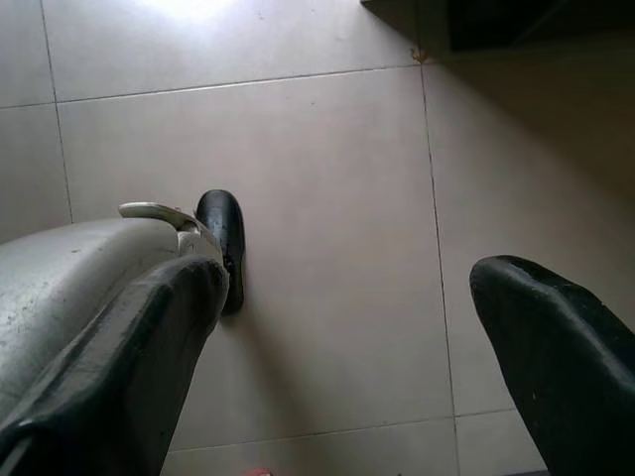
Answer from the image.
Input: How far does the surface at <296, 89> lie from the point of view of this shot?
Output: Around 63.4cm
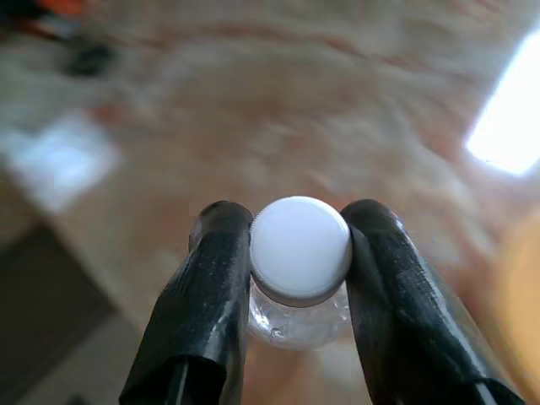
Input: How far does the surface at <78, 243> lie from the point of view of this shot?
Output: Around 26.3cm
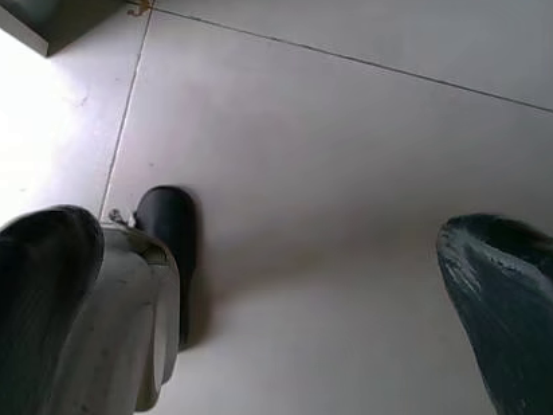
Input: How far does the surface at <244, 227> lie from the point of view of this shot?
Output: Around 64.2cm
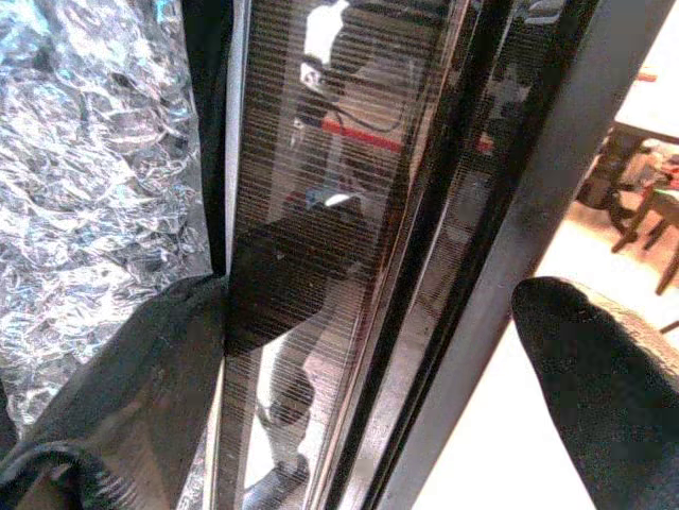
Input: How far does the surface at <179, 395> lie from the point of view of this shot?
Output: Around 6.9cm
